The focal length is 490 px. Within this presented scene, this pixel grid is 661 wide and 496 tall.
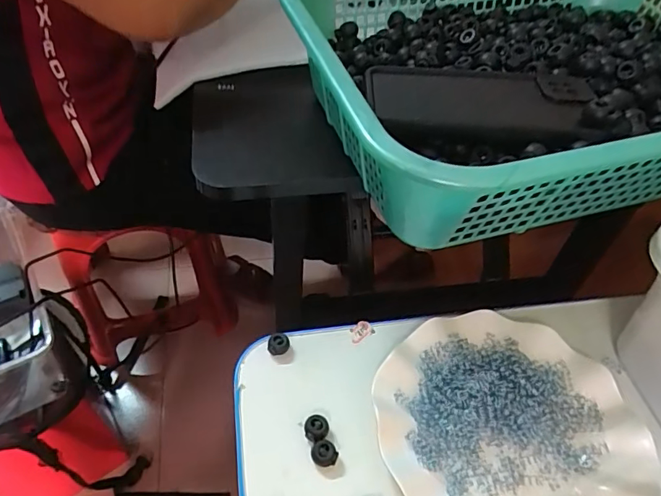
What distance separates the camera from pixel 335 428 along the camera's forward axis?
0.367 metres

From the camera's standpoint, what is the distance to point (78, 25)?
59.0cm

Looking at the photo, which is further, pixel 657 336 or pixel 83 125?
pixel 83 125

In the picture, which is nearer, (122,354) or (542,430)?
(542,430)

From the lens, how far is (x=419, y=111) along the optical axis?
32.5cm

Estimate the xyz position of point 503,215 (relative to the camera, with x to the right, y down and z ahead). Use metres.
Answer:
(0.115, -0.022, 0.335)

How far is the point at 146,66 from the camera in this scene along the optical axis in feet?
2.160

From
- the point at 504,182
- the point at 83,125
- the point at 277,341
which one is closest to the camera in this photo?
the point at 504,182

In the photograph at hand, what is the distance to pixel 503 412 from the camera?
1.207 ft

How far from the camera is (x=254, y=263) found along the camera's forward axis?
1.314 meters

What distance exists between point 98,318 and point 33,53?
1.989 feet

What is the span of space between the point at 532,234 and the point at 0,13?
63.5 cm

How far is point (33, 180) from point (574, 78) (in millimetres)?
660

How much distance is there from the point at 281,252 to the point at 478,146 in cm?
80.2

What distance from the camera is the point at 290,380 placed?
1.287ft

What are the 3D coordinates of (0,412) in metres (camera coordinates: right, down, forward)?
(-0.461, 0.231, 0.648)

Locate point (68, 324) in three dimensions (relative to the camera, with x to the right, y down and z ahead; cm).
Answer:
(-51.9, 15.2, 92.5)

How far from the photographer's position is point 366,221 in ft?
1.847

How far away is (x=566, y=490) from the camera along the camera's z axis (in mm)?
346

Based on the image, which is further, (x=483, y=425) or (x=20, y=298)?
(x=20, y=298)

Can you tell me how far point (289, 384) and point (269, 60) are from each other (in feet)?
1.068

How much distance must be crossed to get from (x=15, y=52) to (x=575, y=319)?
66.5 cm

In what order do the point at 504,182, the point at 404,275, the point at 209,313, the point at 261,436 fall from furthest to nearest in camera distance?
the point at 404,275
the point at 209,313
the point at 261,436
the point at 504,182
